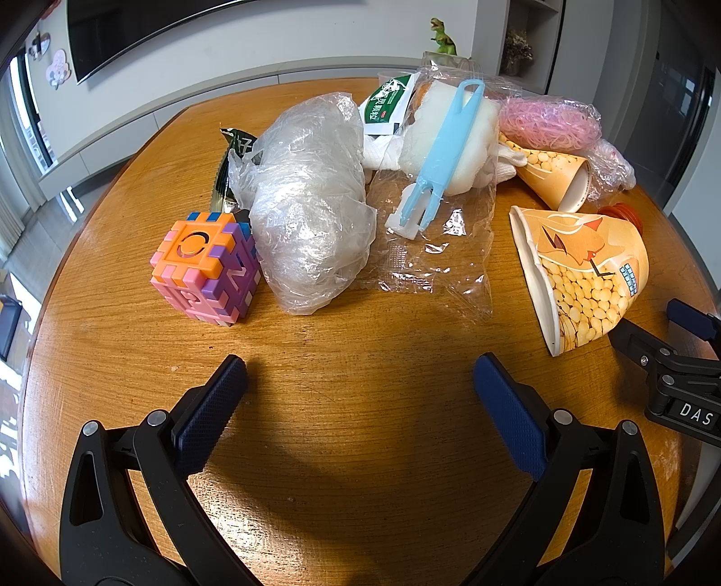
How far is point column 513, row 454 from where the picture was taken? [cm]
6.6 centimeters
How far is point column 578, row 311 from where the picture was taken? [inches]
4.1 inches
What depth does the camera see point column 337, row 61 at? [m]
0.889 meters
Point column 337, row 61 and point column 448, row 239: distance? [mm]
1229 millimeters
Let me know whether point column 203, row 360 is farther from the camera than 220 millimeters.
nope
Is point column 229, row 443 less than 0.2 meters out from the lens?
yep
